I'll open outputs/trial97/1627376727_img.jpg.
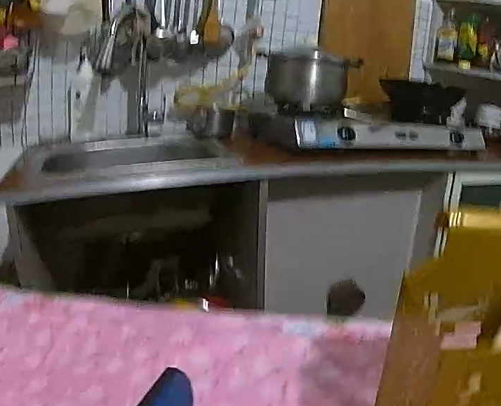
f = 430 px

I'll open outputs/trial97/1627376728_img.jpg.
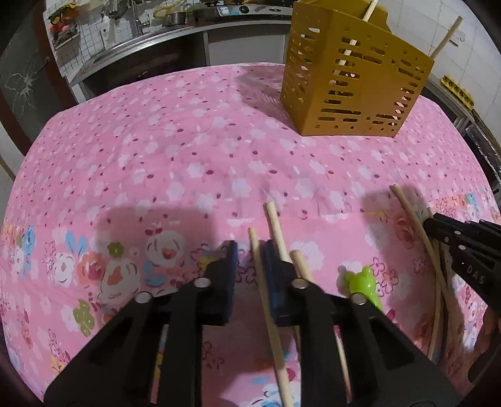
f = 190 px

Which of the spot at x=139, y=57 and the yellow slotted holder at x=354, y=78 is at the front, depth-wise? yellow slotted holder at x=354, y=78
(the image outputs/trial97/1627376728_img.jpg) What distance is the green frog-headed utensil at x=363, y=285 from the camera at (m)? 0.10
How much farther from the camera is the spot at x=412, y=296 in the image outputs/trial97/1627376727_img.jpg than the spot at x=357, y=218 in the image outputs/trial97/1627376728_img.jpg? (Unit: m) 0.07
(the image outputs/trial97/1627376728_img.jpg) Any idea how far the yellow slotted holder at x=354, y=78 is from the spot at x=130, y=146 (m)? 0.23
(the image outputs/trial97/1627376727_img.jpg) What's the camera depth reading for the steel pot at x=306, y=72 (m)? 1.18
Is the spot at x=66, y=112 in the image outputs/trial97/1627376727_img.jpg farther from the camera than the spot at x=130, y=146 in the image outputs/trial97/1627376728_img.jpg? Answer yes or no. yes
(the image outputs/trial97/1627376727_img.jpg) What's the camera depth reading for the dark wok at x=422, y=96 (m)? 1.30
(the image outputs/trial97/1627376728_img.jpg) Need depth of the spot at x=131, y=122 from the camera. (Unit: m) 0.19
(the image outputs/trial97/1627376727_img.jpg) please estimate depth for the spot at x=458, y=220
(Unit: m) 0.22
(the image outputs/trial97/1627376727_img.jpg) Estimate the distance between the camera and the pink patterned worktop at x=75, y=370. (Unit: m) 0.32
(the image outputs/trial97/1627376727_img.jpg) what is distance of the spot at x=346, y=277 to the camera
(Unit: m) 1.25
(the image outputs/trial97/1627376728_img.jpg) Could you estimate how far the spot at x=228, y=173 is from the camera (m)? 0.16
